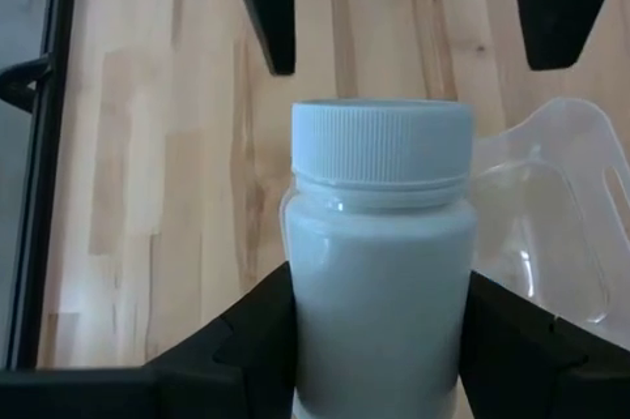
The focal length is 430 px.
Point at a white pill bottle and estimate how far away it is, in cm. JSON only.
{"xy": [382, 243], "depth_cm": 7.2}
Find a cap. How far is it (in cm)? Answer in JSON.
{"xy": [382, 139], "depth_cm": 7.1}
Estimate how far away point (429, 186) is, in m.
0.07
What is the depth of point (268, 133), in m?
0.38
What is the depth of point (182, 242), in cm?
38.6
